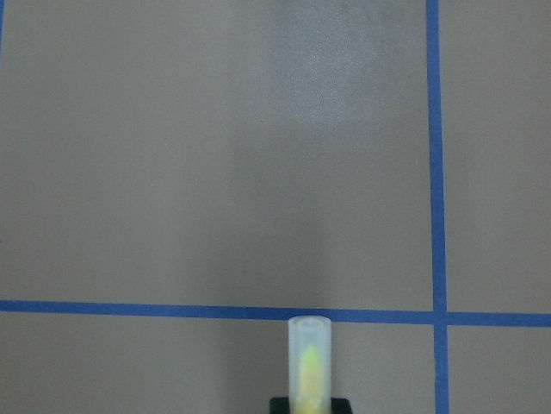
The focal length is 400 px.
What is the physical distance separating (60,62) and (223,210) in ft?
0.69

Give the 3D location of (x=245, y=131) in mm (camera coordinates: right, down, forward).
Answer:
(-26, -63, 340)

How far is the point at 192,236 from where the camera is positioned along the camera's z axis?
1.113 feet

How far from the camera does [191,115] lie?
13.70 inches

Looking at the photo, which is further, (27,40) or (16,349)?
(27,40)

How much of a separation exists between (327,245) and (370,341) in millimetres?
82

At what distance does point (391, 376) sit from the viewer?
30.9 centimetres

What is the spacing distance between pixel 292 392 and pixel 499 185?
0.816ft

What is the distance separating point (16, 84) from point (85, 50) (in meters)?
0.07

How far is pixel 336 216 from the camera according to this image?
32.5cm

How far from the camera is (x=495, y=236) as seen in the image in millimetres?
307

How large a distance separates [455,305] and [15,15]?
47.4 cm

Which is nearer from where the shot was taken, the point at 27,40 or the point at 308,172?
the point at 308,172

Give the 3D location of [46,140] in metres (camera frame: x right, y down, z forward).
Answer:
(-0.211, -0.060, 0.364)

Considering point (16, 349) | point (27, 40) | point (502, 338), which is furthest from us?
point (27, 40)

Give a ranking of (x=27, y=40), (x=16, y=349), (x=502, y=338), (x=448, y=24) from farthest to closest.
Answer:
1. (x=27, y=40)
2. (x=16, y=349)
3. (x=448, y=24)
4. (x=502, y=338)

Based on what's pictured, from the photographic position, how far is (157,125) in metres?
0.35

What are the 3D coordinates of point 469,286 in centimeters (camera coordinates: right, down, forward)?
(15.0, 6.3, 30.7)

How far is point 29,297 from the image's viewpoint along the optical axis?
1.160 feet

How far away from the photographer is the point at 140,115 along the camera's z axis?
354 mm

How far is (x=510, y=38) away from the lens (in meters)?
0.32

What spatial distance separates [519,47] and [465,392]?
27.3 centimetres
